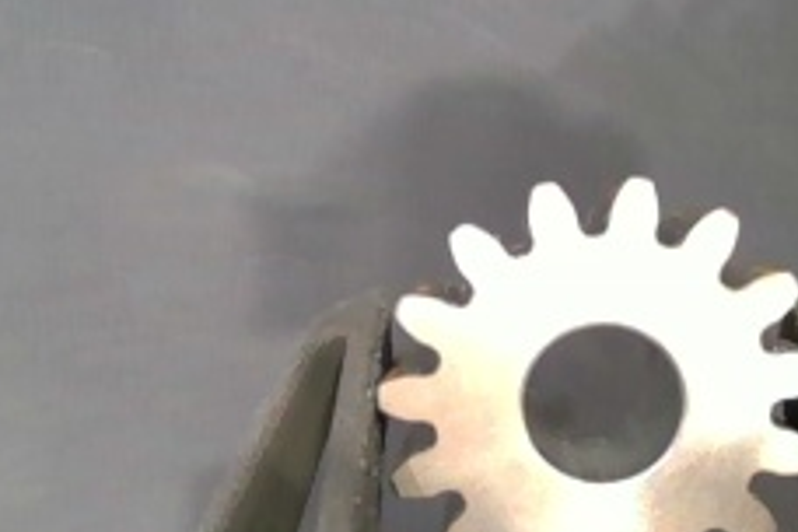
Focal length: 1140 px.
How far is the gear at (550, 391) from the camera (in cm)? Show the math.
Actual span ≈ 3.3 cm
Endpoints: (395, 377), (767, 412)
Span in the image = √((767 - 395)² + (412 - 377)²) = 374 px
Depth = focal length × actual span / span in the image = 1140 × 3.3 / 374 = 10.1 cm
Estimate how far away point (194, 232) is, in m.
0.18
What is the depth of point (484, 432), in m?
0.10
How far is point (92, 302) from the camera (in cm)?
18.2
